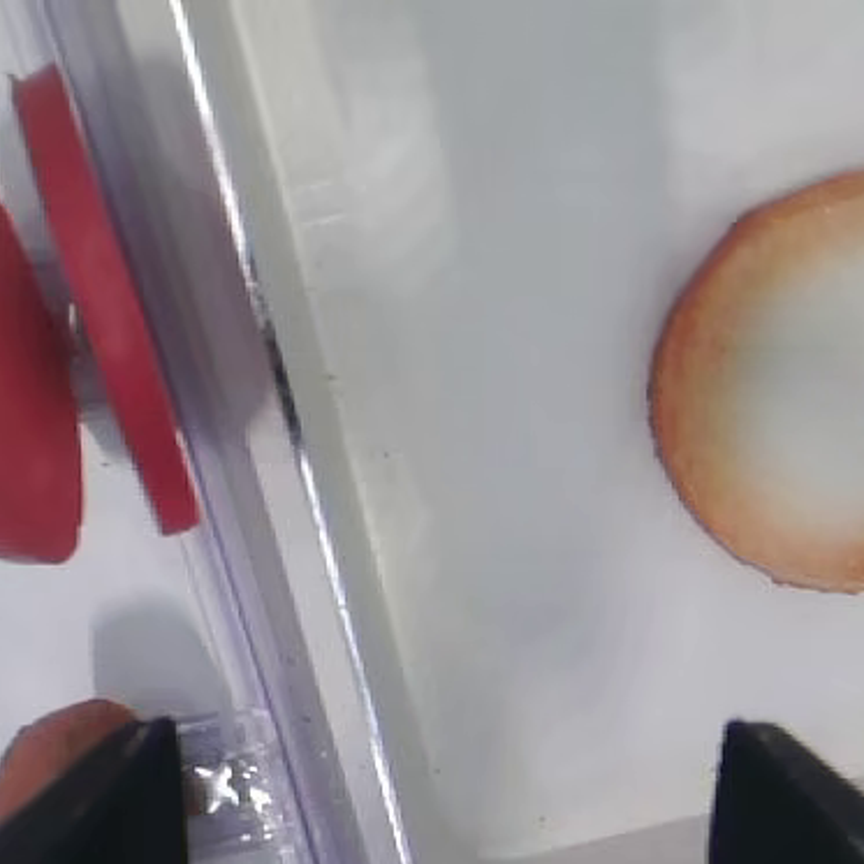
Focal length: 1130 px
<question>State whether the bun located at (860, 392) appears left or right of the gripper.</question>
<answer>right</answer>
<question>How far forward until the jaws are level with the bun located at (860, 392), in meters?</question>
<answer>0.146</answer>
